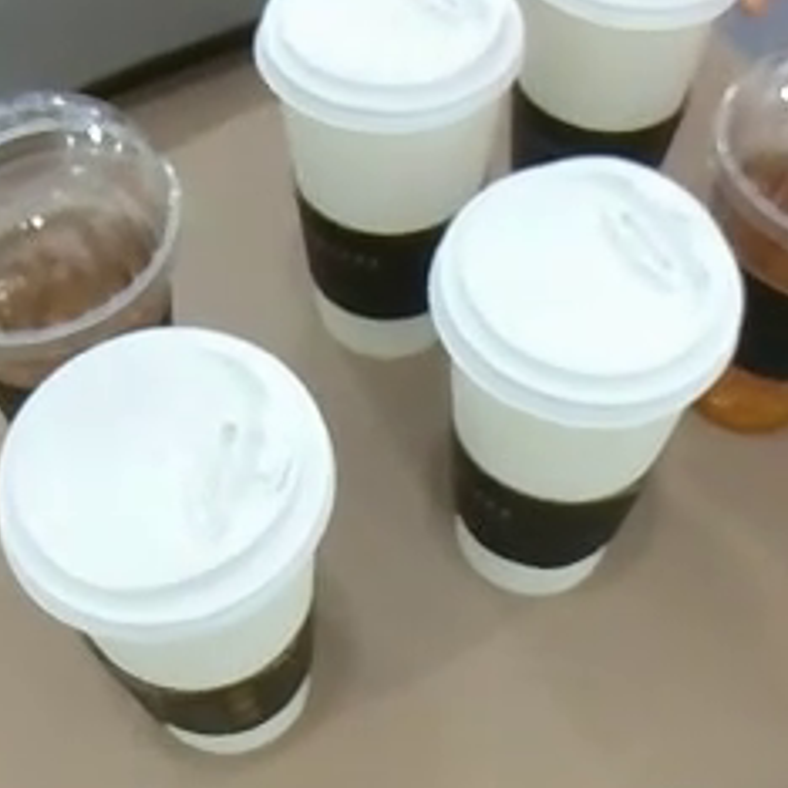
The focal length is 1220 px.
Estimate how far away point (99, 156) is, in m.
0.351
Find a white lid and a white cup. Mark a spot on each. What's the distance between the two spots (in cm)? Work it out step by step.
White lid: pixel (587, 277), depth ≈ 33.7 cm
White cup: pixel (392, 42), depth ≈ 37.7 cm
Difference across the image ≈ 10.7 cm
Depth difference = 37.7 - 33.7 = 4.0 cm
Total distance = √(difference across the image² + depth difference²) = √(10.7² + 4.0²) = 11.4 cm
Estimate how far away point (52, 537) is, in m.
0.290
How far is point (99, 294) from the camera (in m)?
0.350
